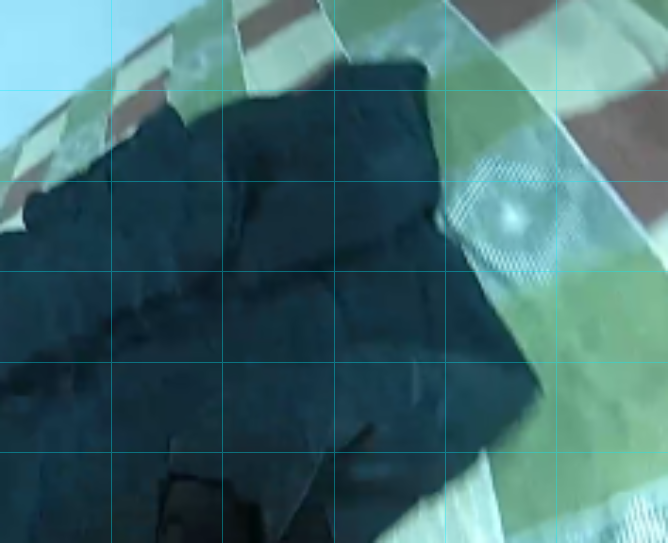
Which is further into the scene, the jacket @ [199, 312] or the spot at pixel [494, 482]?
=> the jacket @ [199, 312]
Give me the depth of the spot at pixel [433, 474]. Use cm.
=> roughly 22.3cm
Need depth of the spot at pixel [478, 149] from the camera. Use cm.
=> roughly 34.4cm
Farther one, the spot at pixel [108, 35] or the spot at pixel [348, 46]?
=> the spot at pixel [108, 35]
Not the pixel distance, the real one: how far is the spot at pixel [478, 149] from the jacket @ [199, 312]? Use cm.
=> roughly 18.4cm
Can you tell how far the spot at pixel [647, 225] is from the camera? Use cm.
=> roughly 25.1cm
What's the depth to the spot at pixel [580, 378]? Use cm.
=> roughly 22.4cm
